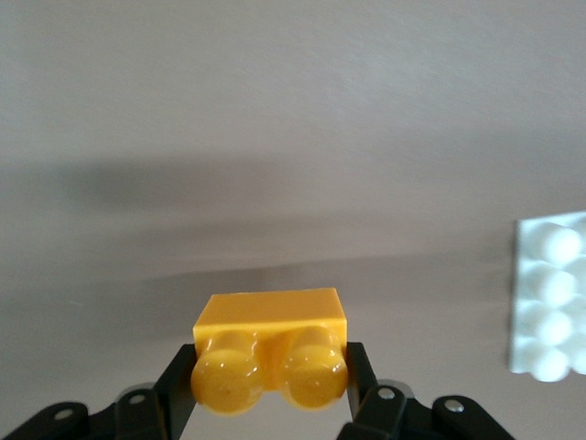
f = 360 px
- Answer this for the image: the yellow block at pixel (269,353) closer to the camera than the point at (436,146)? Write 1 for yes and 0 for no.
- 1
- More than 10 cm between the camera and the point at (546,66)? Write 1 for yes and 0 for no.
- 1
